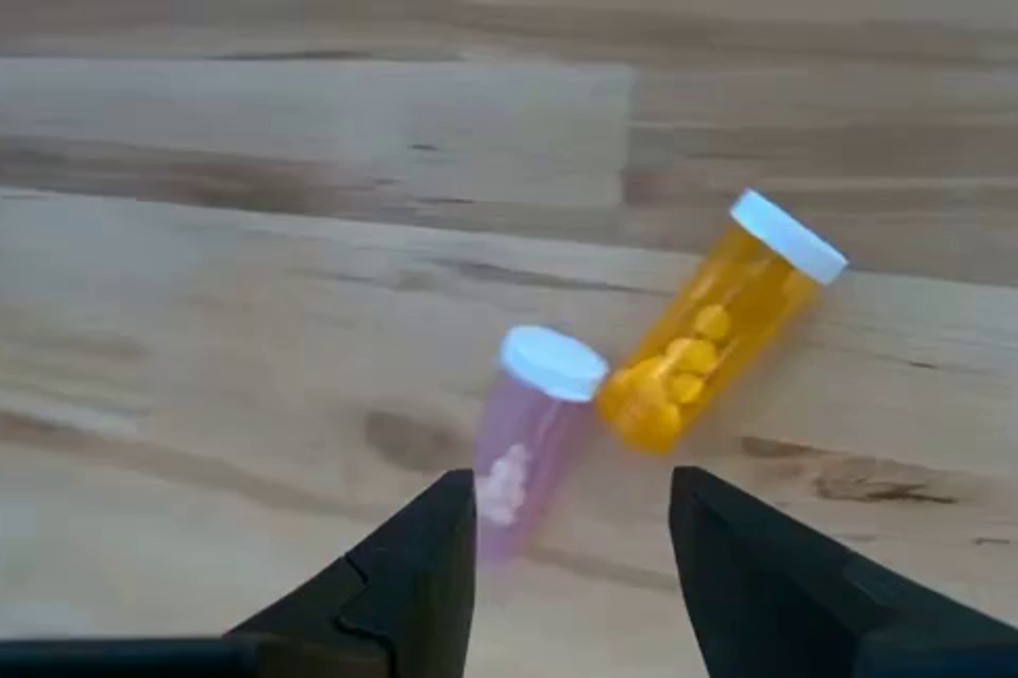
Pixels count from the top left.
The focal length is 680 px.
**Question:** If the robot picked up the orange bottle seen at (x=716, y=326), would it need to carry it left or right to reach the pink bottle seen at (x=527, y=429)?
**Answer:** Left

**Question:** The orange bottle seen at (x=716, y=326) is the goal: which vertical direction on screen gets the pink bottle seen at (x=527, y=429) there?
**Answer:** Up

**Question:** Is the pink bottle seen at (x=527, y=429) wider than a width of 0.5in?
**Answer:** Yep

